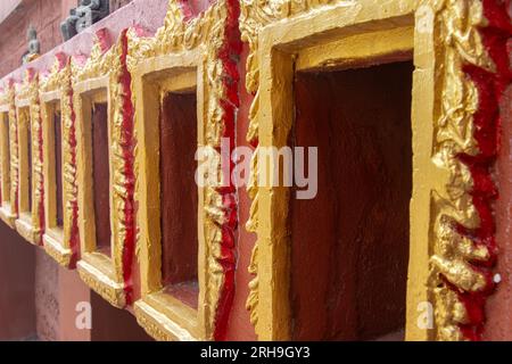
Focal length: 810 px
| farther one between the dark ornament at top of wall at column 31, row 46 and the gilded frame at column 120, row 172 | The dark ornament at top of wall |
| larger physical object the dark ornament at top of wall at column 31, row 46 or the rectangular niche at column 353, row 174 | The rectangular niche |
| length estimate for the gilded frame at column 120, row 172 | 1.5ft |
